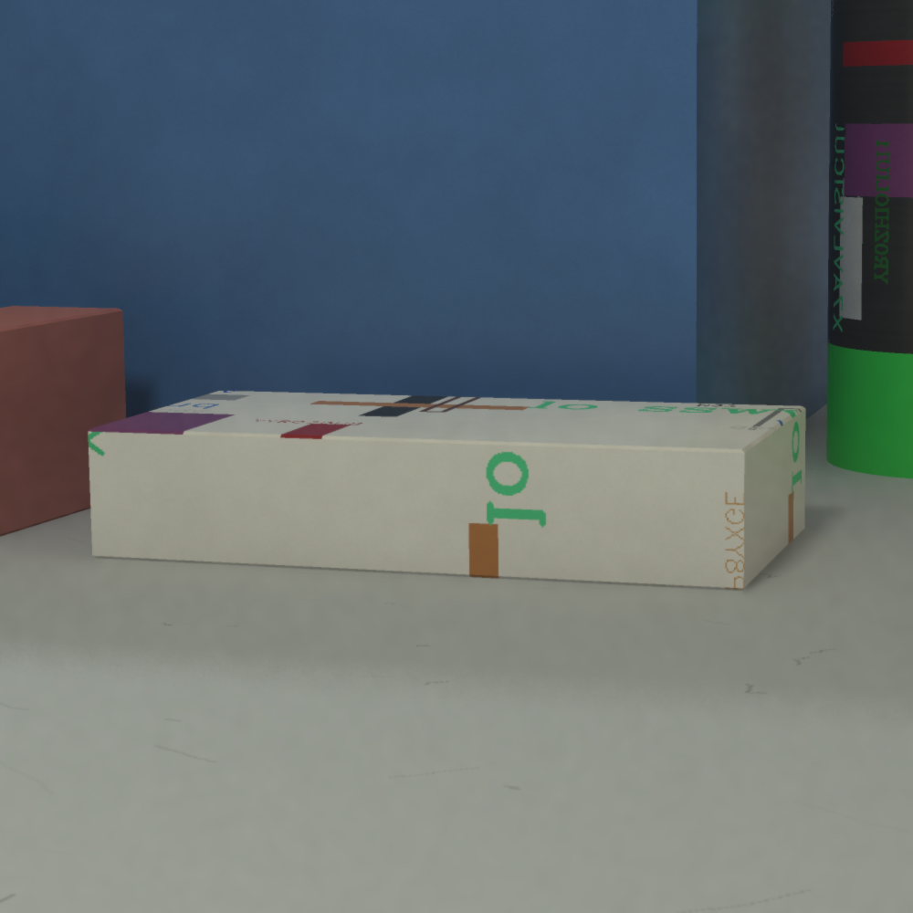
**Question:** how far away is the box near (455, 487) from the spot at (294, 386)
I need it in cm. Use a full sentence.
**Answer:** distance from the spot at (294, 386) to the box near (455, 487) is roughly 16.0 cm

**Question:** For this image, is the camera closer to the box near (455, 487) or not, when compared with the spot at (426, 366)? Return a boolean.
**Answer:** true

**Question:** How much distance separates the camera from the spot at (299, 231)? I need it in cm. Use a full sentence.
**Answer:** From the lens, the spot at (299, 231) is about 75.9 cm away.

**Question:** I'm wondering how far the spot at (182, 21) is from the spot at (299, 231). I need it in cm. Use a full sentence.
**Answer:** In the real scene, the spot at (299, 231) and the spot at (182, 21) are separated by 7.6 cm, point to point.

**Question:** For this photo, is the spot at (294, 386) or the spot at (272, 788) closer to the camera? Use a full sentence.
**Answer:** Depth-wise, of the spot at (294, 386) and the spot at (272, 788), the nearer is the spot at (272, 788).

**Question:** If you measured from the camera, would the spot at (256, 485) or the spot at (182, 21) be closer? Use a full sentence.
**Answer:** Of the spot at (256, 485) and the spot at (182, 21), the shallower in depth is the spot at (256, 485).

